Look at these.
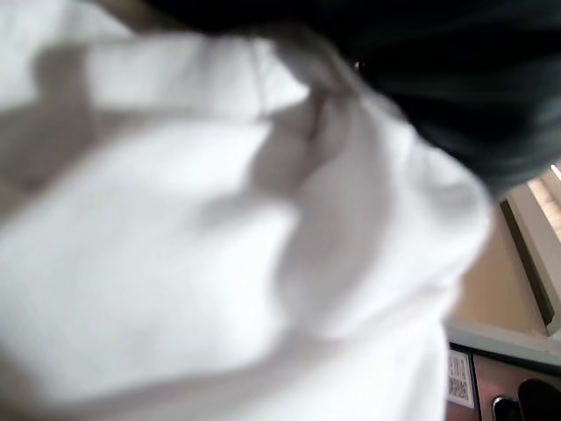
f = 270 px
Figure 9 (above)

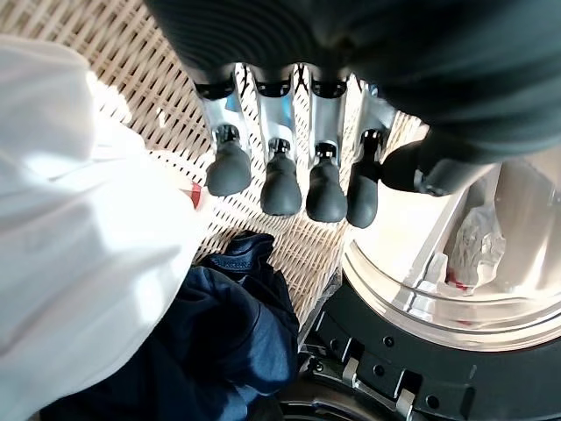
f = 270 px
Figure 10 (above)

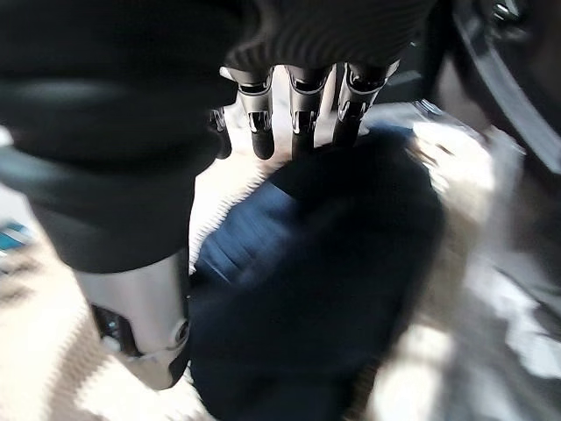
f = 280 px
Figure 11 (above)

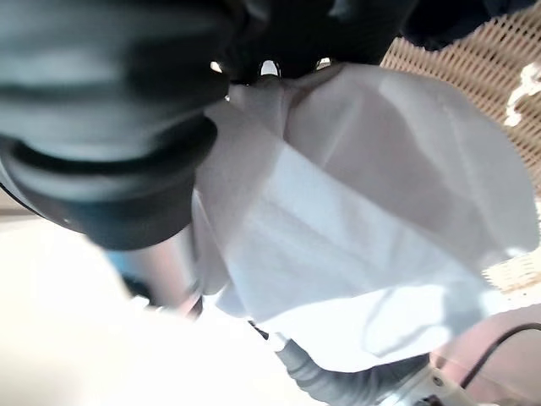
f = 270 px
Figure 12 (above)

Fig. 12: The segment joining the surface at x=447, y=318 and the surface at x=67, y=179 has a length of 7 in.
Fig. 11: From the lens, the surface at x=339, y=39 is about 3 in away.
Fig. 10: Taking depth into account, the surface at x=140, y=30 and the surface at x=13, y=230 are 5 in apart.
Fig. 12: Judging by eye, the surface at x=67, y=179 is 3 in from the camera.
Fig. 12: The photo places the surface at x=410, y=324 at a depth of 5 in.
